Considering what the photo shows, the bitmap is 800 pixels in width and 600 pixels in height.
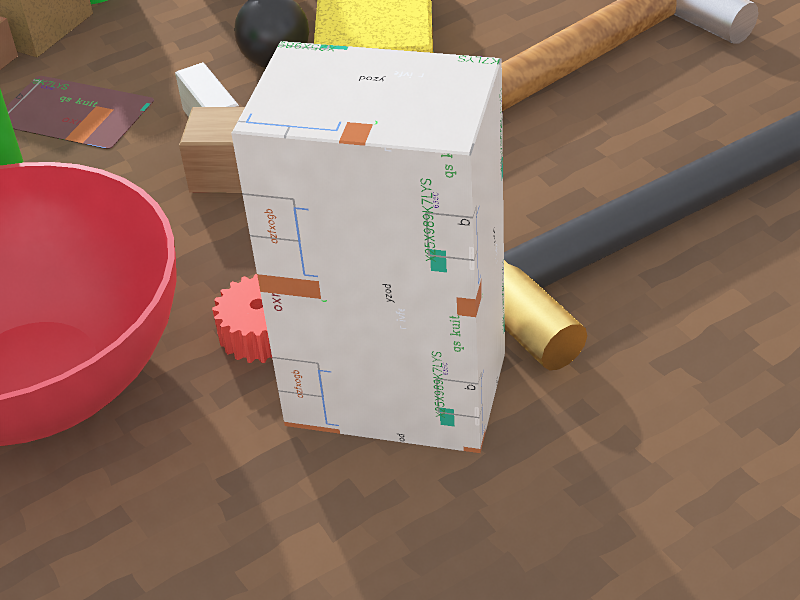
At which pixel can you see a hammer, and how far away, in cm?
[624, 229], 67.8 cm

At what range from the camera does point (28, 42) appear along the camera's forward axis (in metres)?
0.859

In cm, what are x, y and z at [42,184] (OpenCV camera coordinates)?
(-18.0, -5.8, 67.4)

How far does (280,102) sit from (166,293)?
4.89 inches

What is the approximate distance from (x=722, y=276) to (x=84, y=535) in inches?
13.19

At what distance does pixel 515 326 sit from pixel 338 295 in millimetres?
116

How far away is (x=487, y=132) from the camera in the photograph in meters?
0.518

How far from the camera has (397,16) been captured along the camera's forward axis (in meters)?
0.808

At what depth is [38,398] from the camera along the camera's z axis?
559 mm

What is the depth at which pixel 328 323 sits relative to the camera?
56.6cm

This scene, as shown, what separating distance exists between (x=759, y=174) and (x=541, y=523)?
25.2cm

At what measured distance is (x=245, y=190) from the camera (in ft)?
1.721

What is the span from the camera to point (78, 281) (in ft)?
2.242

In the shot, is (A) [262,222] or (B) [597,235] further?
(B) [597,235]

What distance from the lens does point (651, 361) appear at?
63.7cm

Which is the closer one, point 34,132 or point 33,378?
point 33,378

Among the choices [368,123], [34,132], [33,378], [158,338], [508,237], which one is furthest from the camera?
[34,132]

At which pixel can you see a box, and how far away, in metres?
(379, 238), 0.526 metres

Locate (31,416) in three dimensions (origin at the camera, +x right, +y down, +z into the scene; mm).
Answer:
(-156, 49, 566)
